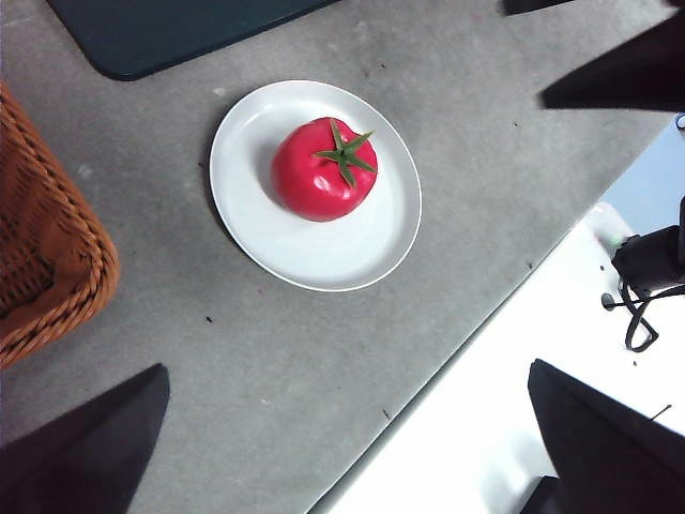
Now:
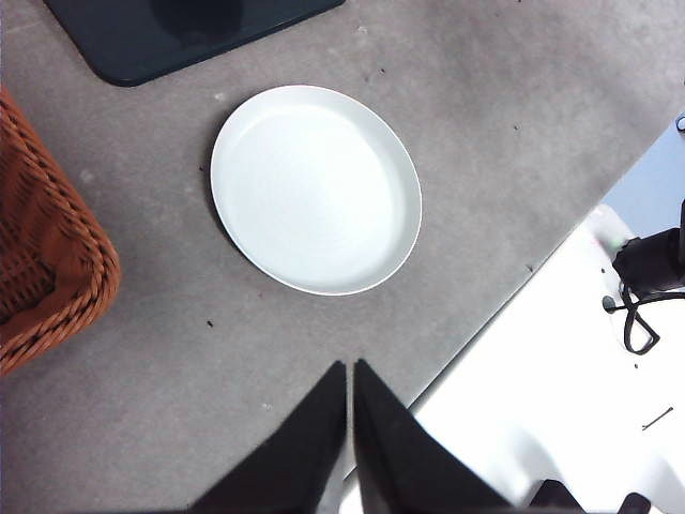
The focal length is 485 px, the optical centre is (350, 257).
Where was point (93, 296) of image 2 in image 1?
[92, 291]
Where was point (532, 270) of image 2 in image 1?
[531, 267]
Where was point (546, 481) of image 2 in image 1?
[544, 477]
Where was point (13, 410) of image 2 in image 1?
[11, 405]
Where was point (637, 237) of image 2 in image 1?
[636, 234]
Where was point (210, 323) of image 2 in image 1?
[209, 319]
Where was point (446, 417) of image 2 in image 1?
[445, 413]
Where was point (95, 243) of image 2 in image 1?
[94, 238]
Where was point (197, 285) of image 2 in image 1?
[196, 280]
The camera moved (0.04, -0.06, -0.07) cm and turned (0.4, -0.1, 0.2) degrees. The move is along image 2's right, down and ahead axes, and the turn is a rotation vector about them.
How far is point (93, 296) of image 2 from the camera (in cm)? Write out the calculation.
In image 1: (92, 291)
Lens distortion: small
With the camera's turn undone = (92, 291) rotated by (-0.4, 0.1, -0.2) degrees = (93, 295)
Shift in y = 295 − 296 = -1 px, too small to triangulate
Depth by eye ≈ 27.6 cm
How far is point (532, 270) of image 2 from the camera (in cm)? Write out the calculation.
In image 1: (531, 267)
Lens distortion: small
With the camera's turn undone = (531, 267) rotated by (-0.4, 0.1, -0.2) degrees = (532, 270)
Shift in x = 532 − 532 = 0 px, too small to triangulate
Depth by eye ≈ 50.1 cm
